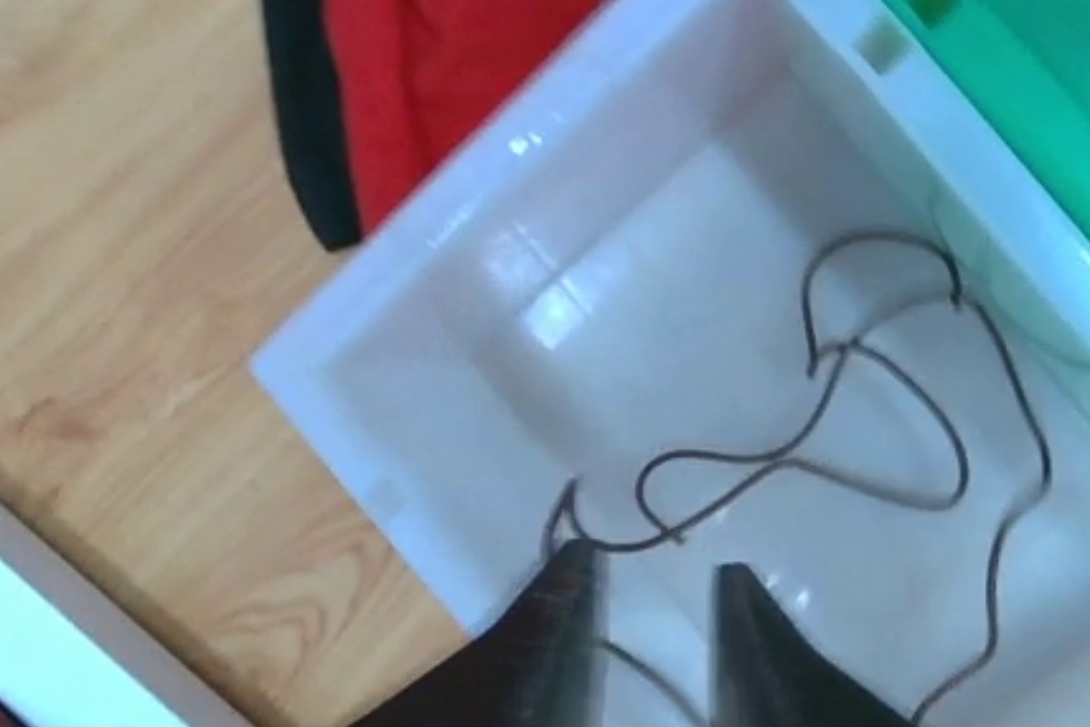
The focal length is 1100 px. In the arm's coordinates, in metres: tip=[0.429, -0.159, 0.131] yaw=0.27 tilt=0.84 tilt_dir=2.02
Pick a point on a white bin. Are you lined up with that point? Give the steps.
White bin: at (555, 336)
Spot straight below the gripper: (757, 497)
Offset right in the image ≈ -0.048 m
Offset up in the image ≈ 0.037 m
Image right, in the arm's axes = (cos(yaw), sin(yaw)) = (cos(0.27), sin(0.27)) = (0.964, 0.267)
Image up, in the arm's axes = (-sin(yaw), cos(yaw)) = (-0.267, 0.964)
Move = offset right × image right + offset up × image up = -0.048 × (0.964, 0.267) + 0.037 × (-0.267, 0.964) = (-0.056, 0.023) m
Target = tip + move = (0.429, -0.159) + (-0.056, 0.023) = (0.373, -0.136) m
Length of the move = √((-0.056)² + 0.023²) = 0.061 m
Lined up (within 0.02 m)? 0.061 ≥ 0.02, so no
